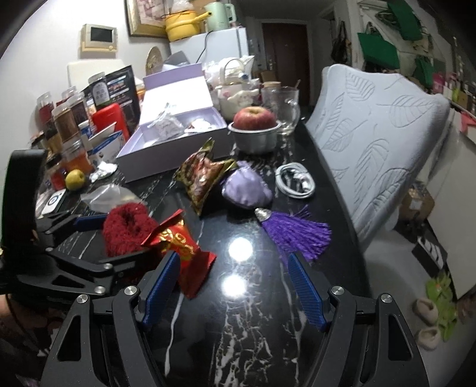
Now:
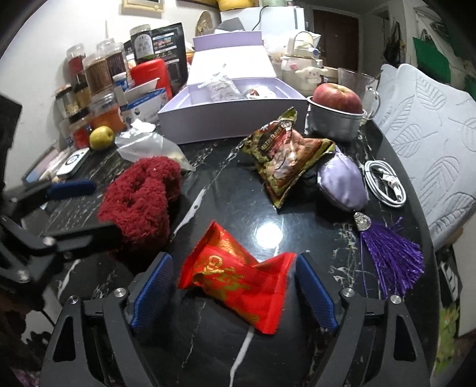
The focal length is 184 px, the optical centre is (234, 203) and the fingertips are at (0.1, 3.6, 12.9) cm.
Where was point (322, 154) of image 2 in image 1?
[225, 172]
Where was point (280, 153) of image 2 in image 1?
[197, 177]
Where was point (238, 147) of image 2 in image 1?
[173, 177]
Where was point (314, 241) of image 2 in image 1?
[224, 234]
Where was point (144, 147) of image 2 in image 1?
[107, 196]
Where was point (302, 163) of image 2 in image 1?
[211, 181]
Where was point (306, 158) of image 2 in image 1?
[213, 177]
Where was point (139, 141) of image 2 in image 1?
[103, 192]
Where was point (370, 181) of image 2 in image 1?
[278, 182]
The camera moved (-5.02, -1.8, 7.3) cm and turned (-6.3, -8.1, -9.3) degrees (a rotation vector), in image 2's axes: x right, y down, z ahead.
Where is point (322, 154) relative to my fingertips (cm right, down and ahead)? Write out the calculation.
In image 1: (225, 172)
Lens distortion: too large to triangulate
Estimated depth: about 14.2 cm
Right of the camera: about 7.7 cm
Down from the camera: about -4.2 cm
From the fingertips = (right, down, depth) - fingertips = (7.7, -4.2, 14.2) - (0.1, 3.6, 12.9) = (7.6, -7.8, 1.3) cm
Between the fingers? no
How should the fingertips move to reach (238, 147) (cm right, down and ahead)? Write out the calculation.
In image 1: (173, 177)
Lens distortion: too large to triangulate
Estimated depth: about 24.3 cm
Right of the camera: about 0.6 cm
Down from the camera: about -7.6 cm
From the fingertips = (right, down, depth) - fingertips = (0.6, -7.6, 24.3) - (0.1, 3.6, 12.9) = (0.5, -11.2, 11.4) cm
Between the fingers? no
